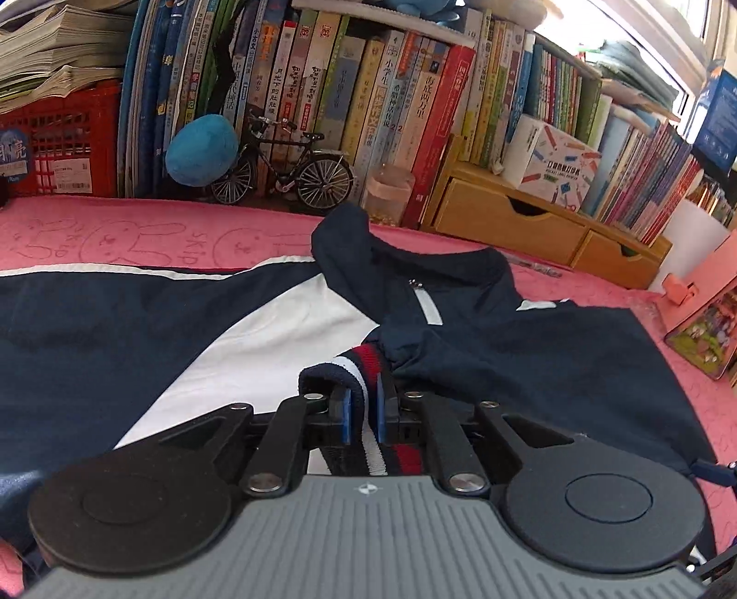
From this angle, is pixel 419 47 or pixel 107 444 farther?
pixel 419 47

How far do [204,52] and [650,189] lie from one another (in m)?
0.677

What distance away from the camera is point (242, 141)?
323 millimetres

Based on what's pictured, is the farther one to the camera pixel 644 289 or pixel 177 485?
pixel 644 289

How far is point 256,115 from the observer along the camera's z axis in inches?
12.31

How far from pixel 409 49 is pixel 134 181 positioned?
0.327 meters

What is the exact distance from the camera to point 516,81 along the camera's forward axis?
350 mm

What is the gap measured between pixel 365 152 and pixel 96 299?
0.314 meters

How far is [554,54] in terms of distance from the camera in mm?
326

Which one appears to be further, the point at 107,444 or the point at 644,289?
the point at 644,289

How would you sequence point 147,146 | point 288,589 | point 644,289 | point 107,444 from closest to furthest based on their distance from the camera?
point 288,589
point 107,444
point 147,146
point 644,289

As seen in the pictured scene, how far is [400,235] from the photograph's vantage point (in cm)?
37.7

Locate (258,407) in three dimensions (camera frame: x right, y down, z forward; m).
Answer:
(-0.054, 0.054, 0.160)

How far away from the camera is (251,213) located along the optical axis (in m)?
0.333

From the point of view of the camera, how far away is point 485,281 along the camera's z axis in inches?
11.94

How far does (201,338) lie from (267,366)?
4.2cm

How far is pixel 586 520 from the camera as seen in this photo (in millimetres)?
41

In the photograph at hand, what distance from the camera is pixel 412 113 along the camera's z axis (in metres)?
0.344

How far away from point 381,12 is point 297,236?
0.828 feet

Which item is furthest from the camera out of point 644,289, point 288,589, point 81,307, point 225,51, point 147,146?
point 644,289

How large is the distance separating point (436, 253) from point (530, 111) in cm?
25.2

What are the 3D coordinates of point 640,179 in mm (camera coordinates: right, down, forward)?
(446, -195, 404)

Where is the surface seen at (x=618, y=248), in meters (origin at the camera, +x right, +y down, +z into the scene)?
(0.399, -0.080, 0.437)
